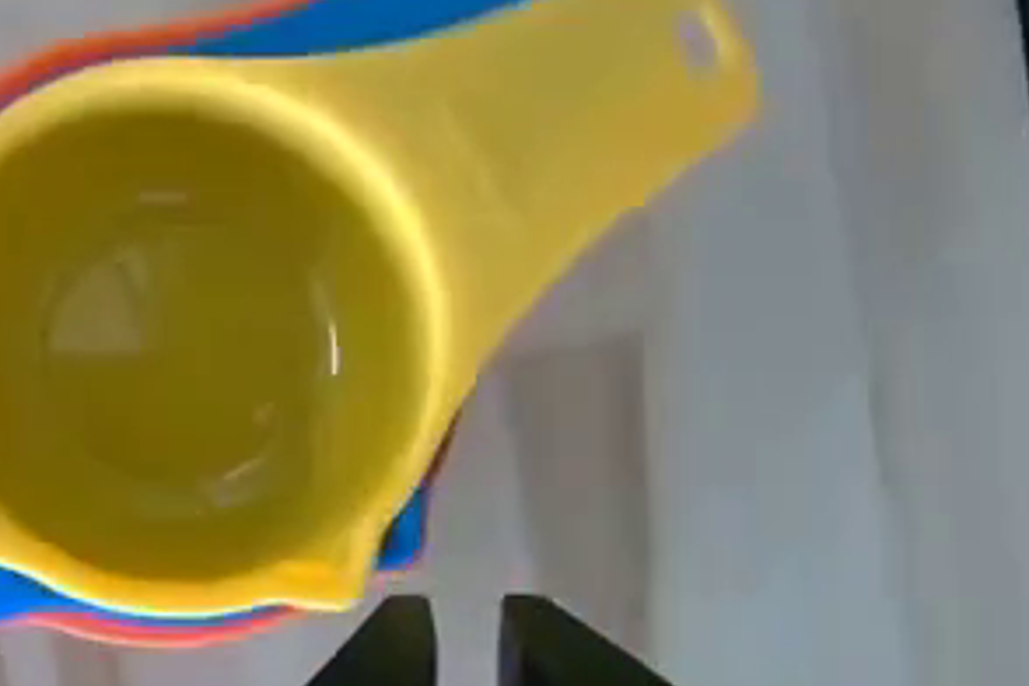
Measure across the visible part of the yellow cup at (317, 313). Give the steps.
Real span: about 6.8 cm
Opposite edges: (267, 60), (370, 572)
Span in pixels = sqrt((370 - 267)^2 + (572 - 60)^2) = 522 px
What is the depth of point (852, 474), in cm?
24.6
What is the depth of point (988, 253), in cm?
25.0
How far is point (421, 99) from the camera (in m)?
0.152
